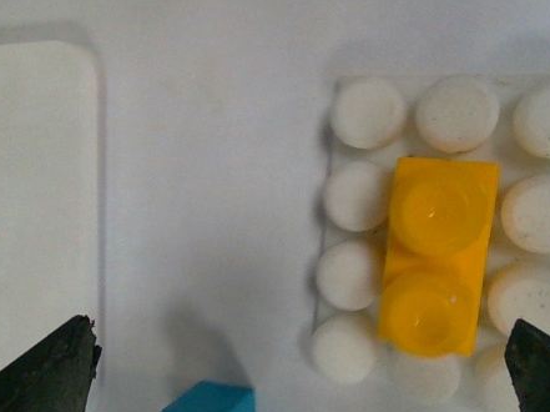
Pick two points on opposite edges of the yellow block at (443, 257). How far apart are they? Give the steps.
Real size ≈ 3.2 cm
Edge pixels: (387, 249), (484, 263)
Apparent size = √((484 − 387)² + (263 − 249)²) = 98 px
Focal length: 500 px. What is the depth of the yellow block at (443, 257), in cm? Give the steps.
Depth = focal length × real size ÷ apparent size = 500 × 3.2 ÷ 98 = 16.3 cm
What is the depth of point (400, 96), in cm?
18.7
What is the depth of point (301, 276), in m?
0.23
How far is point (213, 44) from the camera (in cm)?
24.1
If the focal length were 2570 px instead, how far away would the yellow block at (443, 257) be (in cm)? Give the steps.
Depth = focal length × real size ÷ apparent size = 2570 × 3.2 ÷ 98 = 83.9 cm
